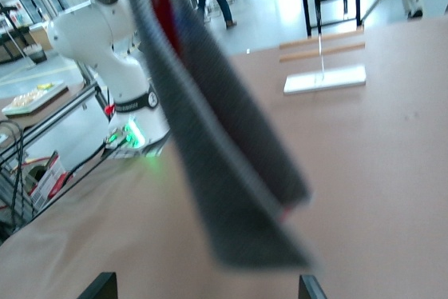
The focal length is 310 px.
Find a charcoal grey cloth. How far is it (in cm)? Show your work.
Location: (243, 178)
Opposite edges: (173, 136), (256, 106)
Apparent span = √((256 − 173)² + (136 − 106)²) = 88 px
True span ≈ 6.4 cm
Depth = focal length × true span ÷ apparent span = 310 × 6.4 ÷ 88 = 22.5 cm
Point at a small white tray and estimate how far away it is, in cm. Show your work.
Location: (59, 86)
Opposite edges: (6, 115), (66, 85)
Apparent span = √((66 − 6)² + (115 − 85)²) = 67 px
True span ≈ 33.8 cm
Depth = focal length × true span ÷ apparent span = 310 × 33.8 ÷ 67 = 156.4 cm
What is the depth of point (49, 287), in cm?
58.9
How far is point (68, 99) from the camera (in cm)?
162.2
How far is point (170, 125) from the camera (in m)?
0.220
